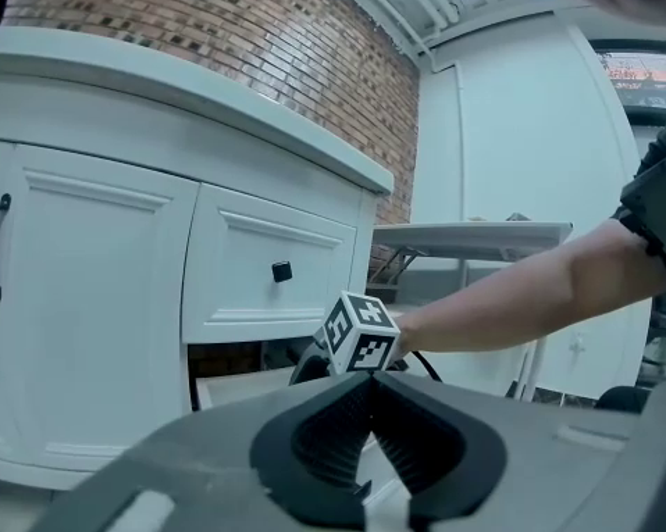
Q1. The spot at pixel (529, 289): more than 40 centimeters from the lens or not?
a: No b: Yes
A1. a

Q2. The spot at pixel (523, 132): more than 40 centimeters from the lens or not?
a: Yes b: No
A2. a

Q3. The spot at pixel (427, 229): more than 39 centimeters from the lens or not?
a: No b: Yes
A3. b

Q4. The spot at pixel (463, 85): more than 50 centimeters from the lens or not?
a: No b: Yes
A4. b

Q5. The spot at pixel (391, 393): more than 20 centimeters from the lens or not?
a: No b: Yes
A5. a

Q6. The spot at pixel (535, 234): more than 20 centimeters from the lens or not?
a: Yes b: No
A6. a

Q7. Can you tell how far the spot at pixel (441, 211) is from the camera?
a: 50 centimeters b: 110 centimeters
A7. b

Q8. Measure the spot at pixel (529, 289) to the spot at pixel (535, 234), straight line.
a: 84 centimeters b: 39 centimeters c: 18 centimeters
A8. b

